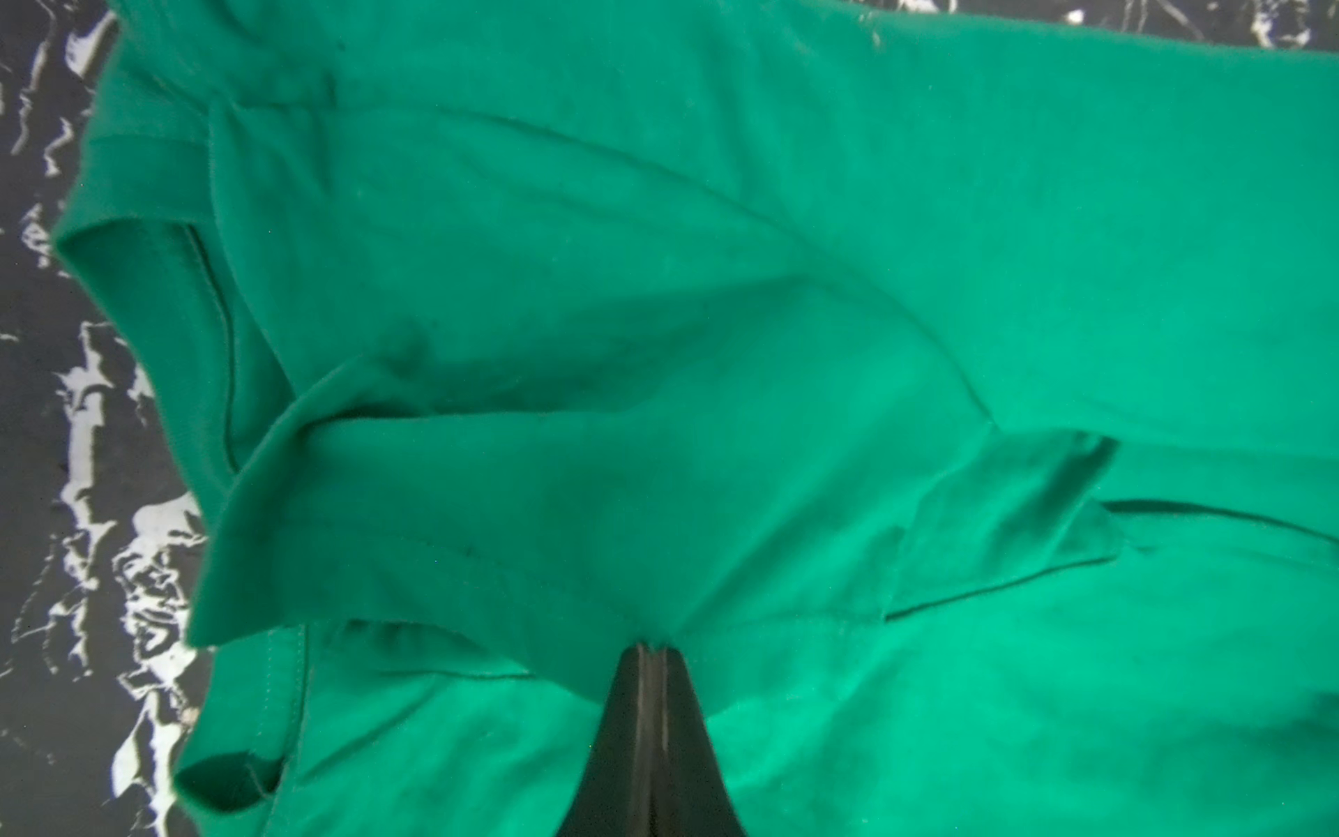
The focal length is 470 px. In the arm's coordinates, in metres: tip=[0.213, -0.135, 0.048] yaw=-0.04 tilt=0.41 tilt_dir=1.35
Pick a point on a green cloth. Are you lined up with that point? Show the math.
Green cloth: at (792, 338)
Where the gripper would land: (648, 604)
Gap right in the picture ≈ 0.034 m
Gap up in the picture ≈ 0.065 m
Picture right, in the arm's axes = (cos(yaw), sin(yaw)) = (cos(-0.04), sin(-0.04)) = (0.999, -0.040)
Picture up, in the arm's axes = (-sin(yaw), cos(yaw)) = (0.040, 0.999)
Move = gap right × picture right + gap up × picture up = 0.034 × (0.999, -0.040) + 0.065 × (0.040, 0.999) = (0.037, 0.064) m
Target = tip + move = (0.213, -0.135) + (0.037, 0.064) = (0.250, -0.071) m
Distance to move = √(0.037² + 0.064²) = 0.074 m
Lined up (within 0.02 m)? 0.074 ≥ 0.02, so no
